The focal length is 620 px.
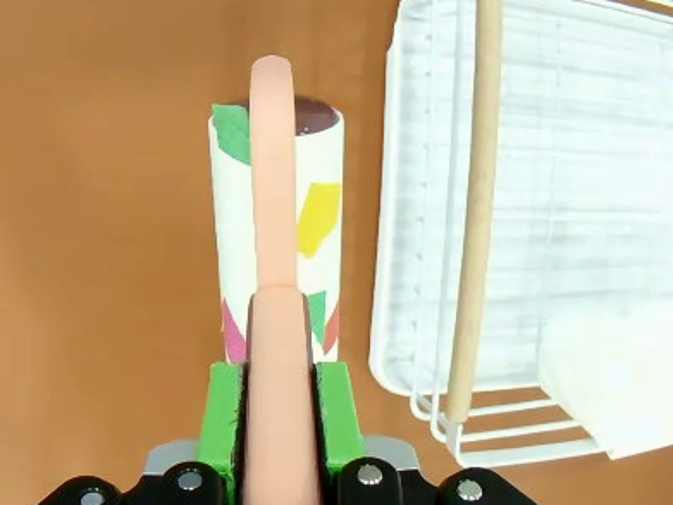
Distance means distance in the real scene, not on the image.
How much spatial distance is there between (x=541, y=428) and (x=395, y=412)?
13.2 cm

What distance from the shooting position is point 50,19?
37.4 centimetres

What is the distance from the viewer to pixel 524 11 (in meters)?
0.450

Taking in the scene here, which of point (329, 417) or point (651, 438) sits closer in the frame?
point (329, 417)

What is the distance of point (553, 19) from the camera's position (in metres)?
0.457

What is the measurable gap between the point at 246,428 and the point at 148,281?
32.5 centimetres

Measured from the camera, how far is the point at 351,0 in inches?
16.51

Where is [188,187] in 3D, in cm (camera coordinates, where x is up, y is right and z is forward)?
(4.5, -10.2, 42.2)

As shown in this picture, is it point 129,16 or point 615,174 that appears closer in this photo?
point 129,16

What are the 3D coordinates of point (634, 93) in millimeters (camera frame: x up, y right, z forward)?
(133, 260, 489)

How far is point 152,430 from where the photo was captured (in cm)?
45.5

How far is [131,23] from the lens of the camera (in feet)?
1.274

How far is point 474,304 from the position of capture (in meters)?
0.331

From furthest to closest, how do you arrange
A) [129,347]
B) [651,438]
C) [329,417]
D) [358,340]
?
[358,340]
[129,347]
[651,438]
[329,417]

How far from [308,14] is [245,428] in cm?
35.2

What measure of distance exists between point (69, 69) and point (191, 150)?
0.337 feet

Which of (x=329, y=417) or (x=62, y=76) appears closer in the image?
(x=329, y=417)

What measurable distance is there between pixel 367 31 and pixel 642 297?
1.138 feet

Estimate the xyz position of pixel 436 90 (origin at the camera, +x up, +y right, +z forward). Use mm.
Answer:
(118, 75, 447)

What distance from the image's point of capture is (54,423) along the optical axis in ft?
1.430

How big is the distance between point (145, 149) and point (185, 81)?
0.054 m

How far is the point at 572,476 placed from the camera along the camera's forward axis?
566 millimetres

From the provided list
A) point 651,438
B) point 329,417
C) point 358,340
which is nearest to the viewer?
point 329,417
